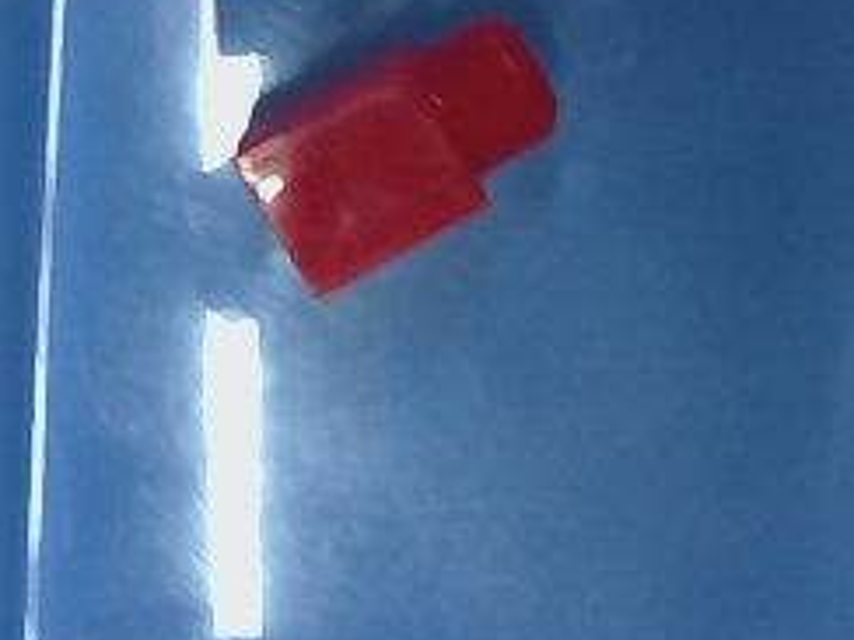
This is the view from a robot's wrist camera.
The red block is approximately 1.3 inches in width.
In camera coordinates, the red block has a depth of 11.5 inches.
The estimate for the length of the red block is 2.3 inches.
